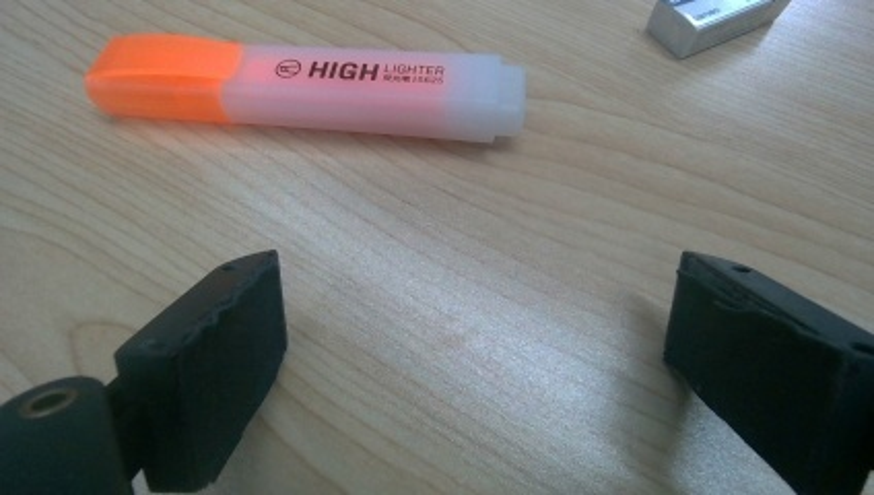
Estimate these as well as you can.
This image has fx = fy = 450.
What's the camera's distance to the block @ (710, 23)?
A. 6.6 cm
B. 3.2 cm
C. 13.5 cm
C. 13.5 cm

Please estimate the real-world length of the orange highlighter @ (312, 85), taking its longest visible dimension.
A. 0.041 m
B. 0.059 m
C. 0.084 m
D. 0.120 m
D. 0.120 m

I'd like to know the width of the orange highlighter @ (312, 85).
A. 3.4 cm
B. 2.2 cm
B. 2.2 cm

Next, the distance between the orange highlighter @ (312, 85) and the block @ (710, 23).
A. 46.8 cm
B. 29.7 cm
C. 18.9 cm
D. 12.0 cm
D. 12.0 cm

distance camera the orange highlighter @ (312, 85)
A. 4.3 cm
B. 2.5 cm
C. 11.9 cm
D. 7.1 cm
C. 11.9 cm

